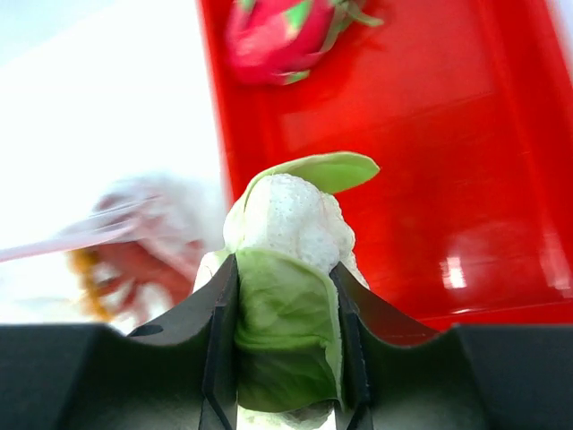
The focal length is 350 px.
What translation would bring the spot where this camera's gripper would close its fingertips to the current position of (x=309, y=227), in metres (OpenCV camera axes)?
(0.009, -0.016, -0.022)

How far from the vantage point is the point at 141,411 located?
0.05m

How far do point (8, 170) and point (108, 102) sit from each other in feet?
0.86

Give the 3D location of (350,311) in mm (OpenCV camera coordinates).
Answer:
(15, 23, 88)

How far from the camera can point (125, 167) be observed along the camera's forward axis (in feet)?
1.66

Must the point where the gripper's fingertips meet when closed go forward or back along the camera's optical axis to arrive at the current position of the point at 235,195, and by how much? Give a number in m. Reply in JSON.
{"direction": "forward", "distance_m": 0.196}

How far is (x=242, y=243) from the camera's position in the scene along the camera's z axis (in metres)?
0.13

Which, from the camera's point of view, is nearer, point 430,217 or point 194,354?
point 194,354

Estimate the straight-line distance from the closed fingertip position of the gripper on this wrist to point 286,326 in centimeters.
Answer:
4.4

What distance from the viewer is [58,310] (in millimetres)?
549

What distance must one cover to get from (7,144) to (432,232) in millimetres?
721

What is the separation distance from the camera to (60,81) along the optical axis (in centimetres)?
57.2

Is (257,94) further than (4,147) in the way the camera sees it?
No

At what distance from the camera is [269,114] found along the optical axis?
41.3 centimetres

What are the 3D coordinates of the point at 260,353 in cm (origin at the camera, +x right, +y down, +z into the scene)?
(-0.9, 4.0, 10.4)

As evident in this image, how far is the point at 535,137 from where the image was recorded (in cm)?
29.5

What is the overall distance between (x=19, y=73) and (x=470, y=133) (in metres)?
0.73

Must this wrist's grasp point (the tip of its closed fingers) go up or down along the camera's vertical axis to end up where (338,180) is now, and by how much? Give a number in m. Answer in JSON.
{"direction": "up", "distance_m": 0.036}

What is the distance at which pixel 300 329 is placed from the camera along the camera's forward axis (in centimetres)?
10.7

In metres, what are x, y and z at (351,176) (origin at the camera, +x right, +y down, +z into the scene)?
(0.027, -0.018, 0.154)

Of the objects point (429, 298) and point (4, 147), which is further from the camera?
point (4, 147)

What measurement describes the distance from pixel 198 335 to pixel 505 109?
0.35 m

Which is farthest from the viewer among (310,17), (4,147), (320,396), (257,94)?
(4,147)

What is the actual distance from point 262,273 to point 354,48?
0.34 metres

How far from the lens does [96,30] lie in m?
0.54

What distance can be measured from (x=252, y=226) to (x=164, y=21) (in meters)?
0.49

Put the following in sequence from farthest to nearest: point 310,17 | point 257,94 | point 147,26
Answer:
1. point 147,26
2. point 257,94
3. point 310,17
